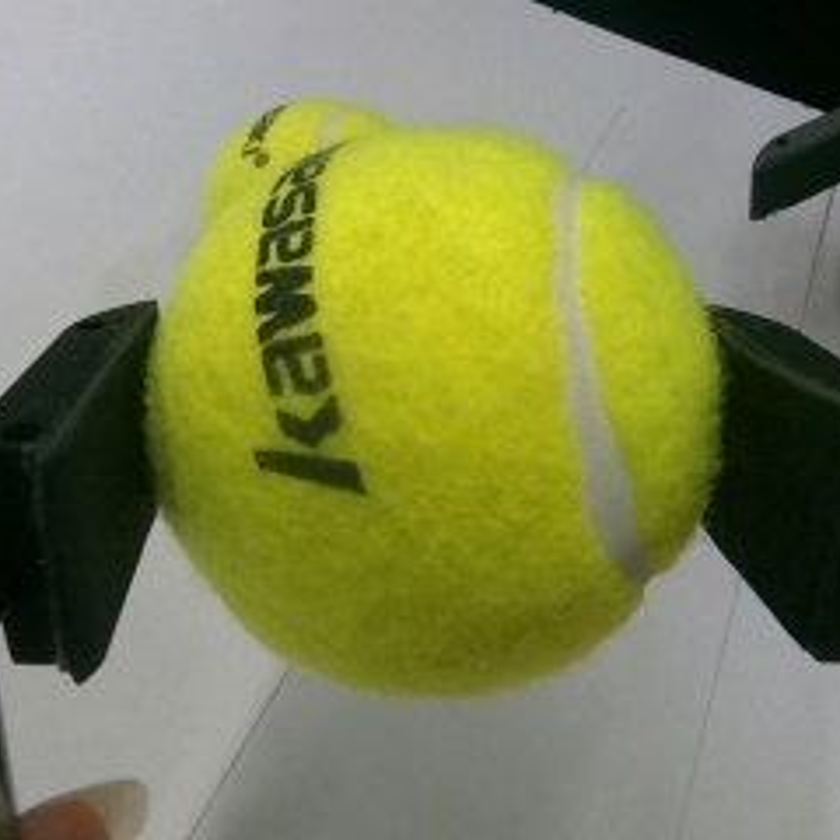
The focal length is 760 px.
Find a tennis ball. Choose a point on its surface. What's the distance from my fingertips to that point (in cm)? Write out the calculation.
Where the fingertips would meet: at (439, 463), depth ≈ 11.2 cm
Tennis ball: at (435, 386), depth ≈ 7.3 cm
Ahead = object depth - fingertip depth = 7.3 - 11.2 = -3.9 cm
Right of the fingertips ≈ -0.4 cm
Down from the fingertips ≈ -1.0 cm
Total distance = √(ahead² + right² + down²) = √((-3.9)² + (-0.4)² + (-1.0)²) = 4.0 cm
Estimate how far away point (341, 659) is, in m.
0.086
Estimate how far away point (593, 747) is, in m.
0.171
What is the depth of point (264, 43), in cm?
31.4
